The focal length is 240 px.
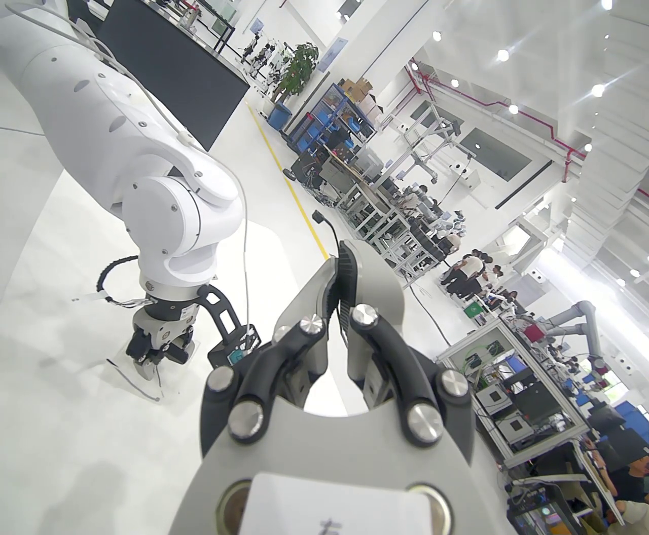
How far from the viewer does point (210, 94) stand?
1.36 metres

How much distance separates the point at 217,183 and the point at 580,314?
339.1 centimetres

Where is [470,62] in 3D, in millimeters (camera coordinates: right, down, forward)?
(3065, -4098, 4908)

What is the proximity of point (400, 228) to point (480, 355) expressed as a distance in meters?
2.69

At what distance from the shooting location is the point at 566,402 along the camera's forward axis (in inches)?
79.21

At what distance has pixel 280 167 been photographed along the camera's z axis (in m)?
4.33

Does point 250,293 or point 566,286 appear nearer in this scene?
point 250,293

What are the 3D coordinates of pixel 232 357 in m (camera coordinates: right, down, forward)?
(-0.118, 0.130, 0.295)

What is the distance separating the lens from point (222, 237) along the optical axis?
0.27 m

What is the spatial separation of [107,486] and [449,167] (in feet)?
22.96

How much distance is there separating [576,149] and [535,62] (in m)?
1.89

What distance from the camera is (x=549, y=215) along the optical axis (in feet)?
18.42

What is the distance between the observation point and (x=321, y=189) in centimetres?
504.1

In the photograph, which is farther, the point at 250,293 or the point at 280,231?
the point at 280,231

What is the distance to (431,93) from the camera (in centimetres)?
625.5

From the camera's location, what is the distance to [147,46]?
1052 millimetres

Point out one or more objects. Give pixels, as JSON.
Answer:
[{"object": "black zip tie", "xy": [318, 217]}, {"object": "thin tie", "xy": [133, 386]}]

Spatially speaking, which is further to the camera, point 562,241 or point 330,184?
point 562,241
